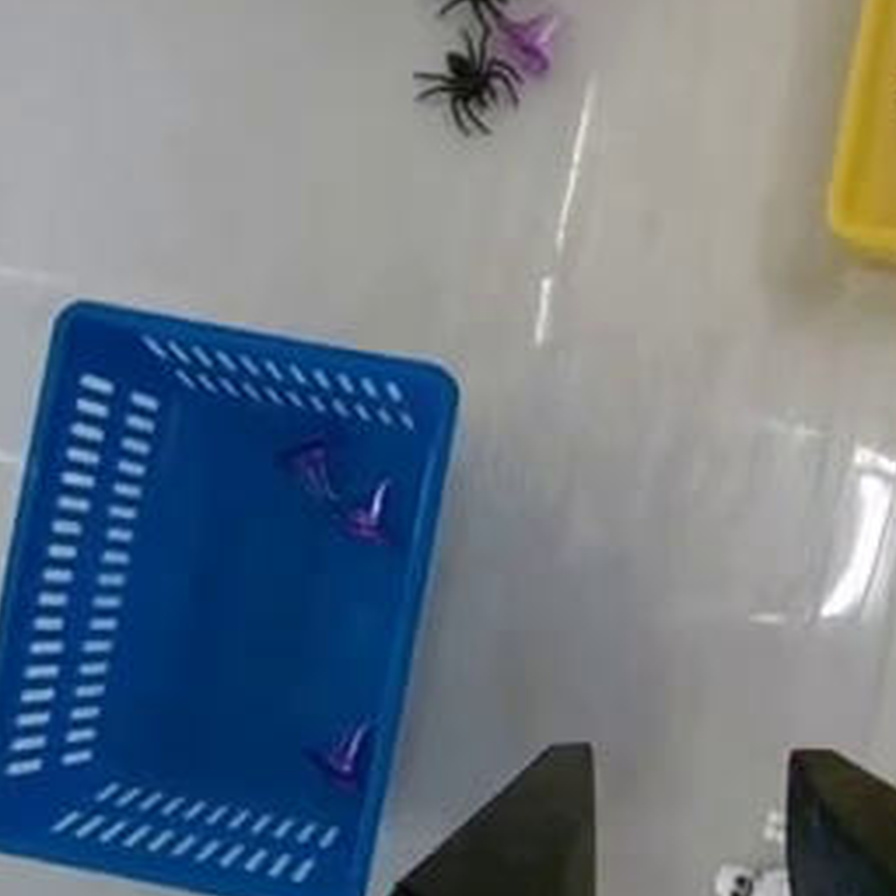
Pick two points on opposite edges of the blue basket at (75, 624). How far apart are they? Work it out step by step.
Real size: about 15.3 cm
Edge pixels: (159, 883), (262, 332)
Apparent size = sqrt((262 - 159)^2 + (883 - 332)^2) = 561 px
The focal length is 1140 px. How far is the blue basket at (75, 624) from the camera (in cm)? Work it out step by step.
Distance = focal length * real size / apparent size = 1140 * 15.3 / 561 = 31.1 cm
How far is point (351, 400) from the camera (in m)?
0.336
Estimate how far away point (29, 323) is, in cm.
36.7
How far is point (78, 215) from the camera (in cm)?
36.6
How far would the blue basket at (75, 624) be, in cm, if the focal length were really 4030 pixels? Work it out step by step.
Distance = focal length * real size / apparent size = 4030 * 15.3 / 561 = 109.9 cm
